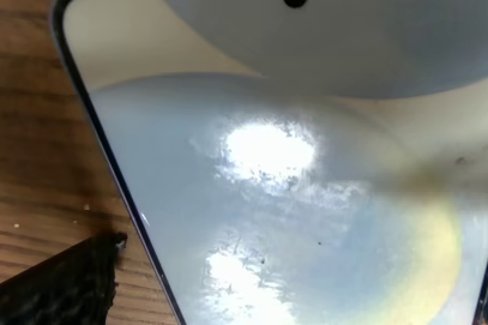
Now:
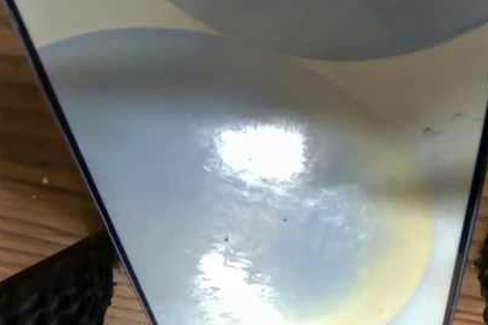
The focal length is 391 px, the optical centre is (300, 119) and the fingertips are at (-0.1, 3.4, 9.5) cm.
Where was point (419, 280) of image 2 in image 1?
[447, 295]
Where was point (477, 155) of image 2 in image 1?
out of view
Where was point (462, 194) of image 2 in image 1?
out of view
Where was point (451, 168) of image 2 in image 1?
[482, 191]
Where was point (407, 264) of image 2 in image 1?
[434, 278]
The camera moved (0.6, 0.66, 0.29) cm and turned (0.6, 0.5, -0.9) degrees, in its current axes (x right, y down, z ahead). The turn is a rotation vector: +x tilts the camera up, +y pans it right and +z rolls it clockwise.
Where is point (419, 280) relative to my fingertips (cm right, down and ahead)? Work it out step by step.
In image 1: (447, 295)
Lens distortion: small
Corrected for the turn = (447, 295) rotated by (-0.6, -0.5, 0.9) degrees = (441, 302)
Shift in x = 441 - 419 = 22 px
Pixels from centre = 441 - 300 = 141 px
Depth = (focal length × move right - pixels from centre × move ahead) / shift = (391 × 0.6 - 141 × 0.29) / 22 = (234.6 - 40.89) / 22 = 193.71 / 22 = 8.8 cm
Right of the camera = (x - centre x) × depth / focal length = (419 - 300) × 8.8 / 391 = 2.7 cm
Down from the camera = (y - centre y) × depth / focal length = (280 - 119) × 8.8 / 391 = 3.6 cm
From the fingertips = (right, down, depth) - fingertips = (2.7, 3.6, 8.8) - (-0.1, 3.4, 9.5) = (2.8, 0.2, -0.7) cm
Between the fingers? maybe
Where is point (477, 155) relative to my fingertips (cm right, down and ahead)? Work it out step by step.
In image 1: out of view, so can't triangulate
Depth by eye ≈ 7.8 cm
Right of the camera = (x - centre x) × depth / focal length = (477 - 300) × 7.8 / 391 = 3.5 cm
Down from the camera = (y - centre y) × depth / focal length = (155 - 119) × 7.8 / 391 = 0.7 cm
From the fingertips = (right, down, depth) - fingertips = (3.5, 0.7, 7.8) - (-0.1, 3.4, 9.5) = (3.6, -2.7, -1.7) cm
Between the fingers? no
